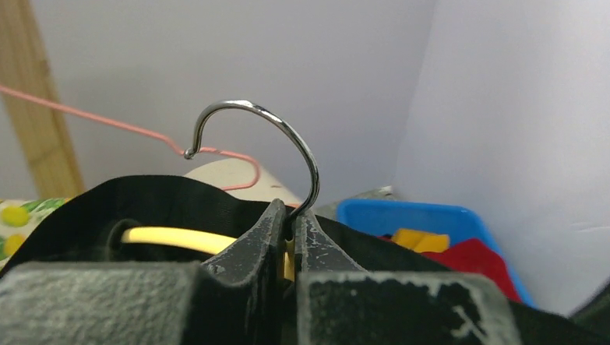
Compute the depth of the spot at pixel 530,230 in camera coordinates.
0.682 metres
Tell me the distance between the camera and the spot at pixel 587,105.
0.554 metres
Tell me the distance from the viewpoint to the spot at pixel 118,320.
0.032 metres
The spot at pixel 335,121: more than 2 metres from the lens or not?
no
